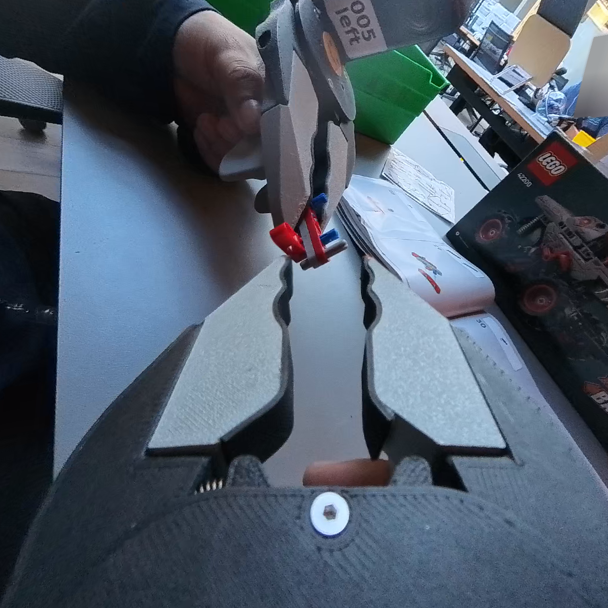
how far away is the point at (528, 316) from the green bin near (381, 88)
Answer in centimetres.
30.8 cm

Next: the point at (238, 104) or the green bin near (381, 88), which is closer to the camera?
the point at (238, 104)

Given 20 cm, is the point at (528, 316) nearer the camera than that? Write 1 for yes and 0 for no.
0

the depth at the point at (520, 52)? Answer in centimetres.
168.4 cm

